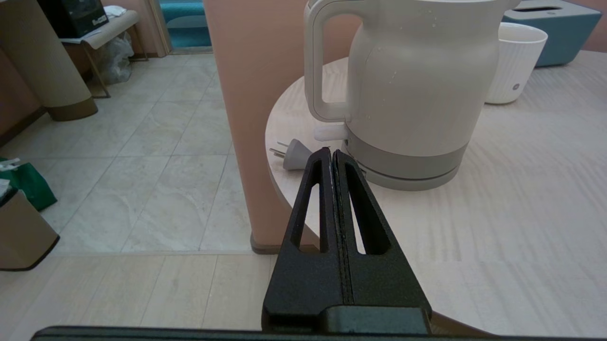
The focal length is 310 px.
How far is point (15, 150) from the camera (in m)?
1.710
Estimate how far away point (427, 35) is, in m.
0.249
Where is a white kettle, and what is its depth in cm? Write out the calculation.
Pixel: (412, 94)
Opposite edges: (305, 95), (486, 95)
Size in pixels = 486 - 305 = 181 px
Actual size ≈ 17.2 cm
Depth = focal length * actual size / size in pixels = 310 * 17.2 / 181 = 29.5 cm
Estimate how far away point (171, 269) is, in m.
1.146
